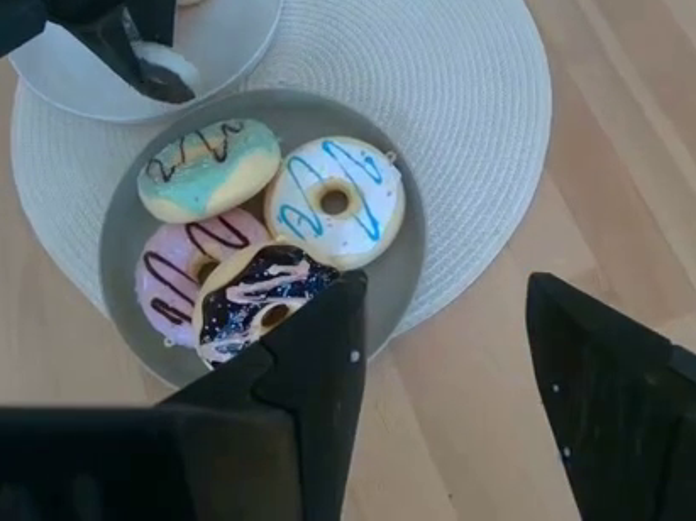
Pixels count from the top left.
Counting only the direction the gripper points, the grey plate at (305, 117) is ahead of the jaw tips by 27.2 centimetres.
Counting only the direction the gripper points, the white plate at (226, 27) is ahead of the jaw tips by 32.4 centimetres.
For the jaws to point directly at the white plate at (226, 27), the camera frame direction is up.
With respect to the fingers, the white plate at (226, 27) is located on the left.
